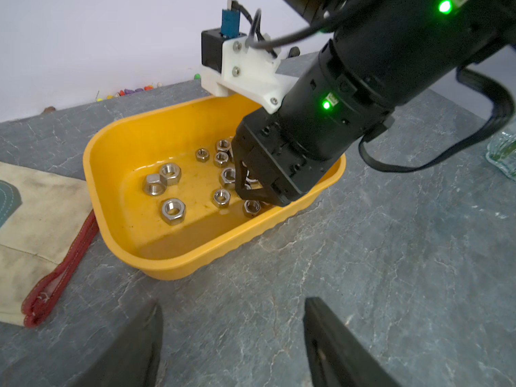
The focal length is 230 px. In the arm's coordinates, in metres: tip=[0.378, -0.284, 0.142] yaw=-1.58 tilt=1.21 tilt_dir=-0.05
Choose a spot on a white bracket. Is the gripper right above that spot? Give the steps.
White bracket: at (253, 80)
Going straight down, the gripper lands at: (216, 355)
Offset right in the picture: about 0.016 m
Offset up in the picture: about 0.138 m
Picture right, in the arm's axes = (cos(yaw), sin(yaw)) = (cos(-1.58), sin(-1.58)) = (-0.009, -1.000)
Picture up, in the arm's axes = (-sin(yaw), cos(yaw)) = (1.000, -0.009)
Move = offset right * picture right + offset up * picture up = 0.016 * (-0.009, -1.000) + 0.138 * (1.000, -0.009) = (0.138, -0.017) m
New position = tip + move = (0.378, -0.284) + (0.138, -0.017) = (0.516, -0.301) m
Length of the move = sqrt(0.138^2 + (-0.017)^2) = 0.139 m
Lined up (within 0.02 m)? 0.139 >= 0.02, so no
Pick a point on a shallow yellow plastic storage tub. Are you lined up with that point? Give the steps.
Shallow yellow plastic storage tub: at (162, 135)
Going straight down, the gripper lands at: (216, 355)
Offset right in the picture: about -0.074 m
Offset up in the picture: about 0.197 m
Picture right, in the arm's axes = (cos(yaw), sin(yaw)) = (cos(-1.58), sin(-1.58)) = (-0.009, -1.000)
Picture up, in the arm's axes = (-sin(yaw), cos(yaw)) = (1.000, -0.009)
Move = offset right * picture right + offset up * picture up = -0.074 * (-0.009, -1.000) + 0.197 * (1.000, -0.009) = (0.198, 0.072) m
New position = tip + move = (0.378, -0.284) + (0.198, 0.072) = (0.576, -0.212) m
Length of the move = sqrt(0.198^2 + 0.072^2) = 0.211 m
Lined up (within 0.02 m)? 0.211 >= 0.02, so no
